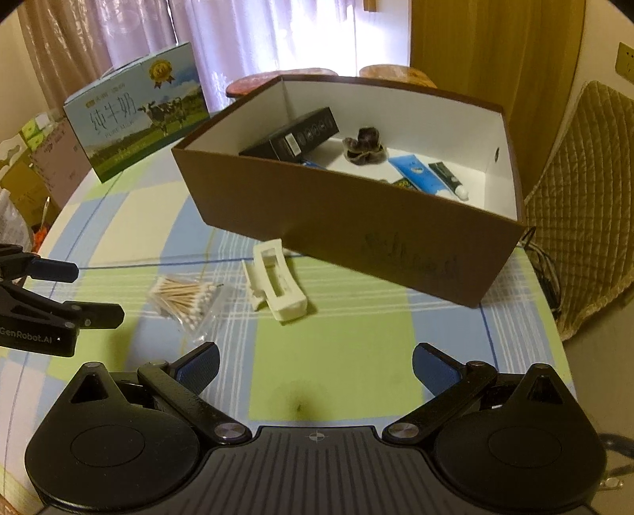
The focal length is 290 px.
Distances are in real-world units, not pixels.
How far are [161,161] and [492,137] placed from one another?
573 millimetres

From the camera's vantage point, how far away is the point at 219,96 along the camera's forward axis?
1226mm

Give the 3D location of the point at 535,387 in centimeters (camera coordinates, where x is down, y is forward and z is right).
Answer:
(3.4, 6.8, 6.7)

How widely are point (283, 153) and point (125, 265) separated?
0.849ft

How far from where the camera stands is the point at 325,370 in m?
0.248

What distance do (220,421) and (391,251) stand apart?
0.221 m

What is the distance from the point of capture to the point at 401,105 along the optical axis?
361 millimetres

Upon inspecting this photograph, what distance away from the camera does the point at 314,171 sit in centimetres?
21.9

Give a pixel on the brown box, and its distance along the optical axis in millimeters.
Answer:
(357,238), 262 millimeters

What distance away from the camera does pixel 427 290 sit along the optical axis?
0.278 metres

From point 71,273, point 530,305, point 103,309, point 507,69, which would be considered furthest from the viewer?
point 507,69

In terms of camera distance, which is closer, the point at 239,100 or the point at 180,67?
the point at 239,100

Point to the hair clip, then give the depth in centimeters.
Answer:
(279, 285), 28.2 centimeters

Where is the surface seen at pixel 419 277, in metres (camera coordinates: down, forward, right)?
(0.002, 0.266, 0.097)

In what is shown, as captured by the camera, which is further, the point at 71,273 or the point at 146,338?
the point at 146,338

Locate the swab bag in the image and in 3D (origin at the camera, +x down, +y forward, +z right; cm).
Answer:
(186, 301), at (2.7, 28.3, -13.2)

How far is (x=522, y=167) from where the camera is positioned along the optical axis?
0.709 meters

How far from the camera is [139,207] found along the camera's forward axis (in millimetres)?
416

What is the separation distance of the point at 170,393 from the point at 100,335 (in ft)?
1.014

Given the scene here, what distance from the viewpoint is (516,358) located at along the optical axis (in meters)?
0.228
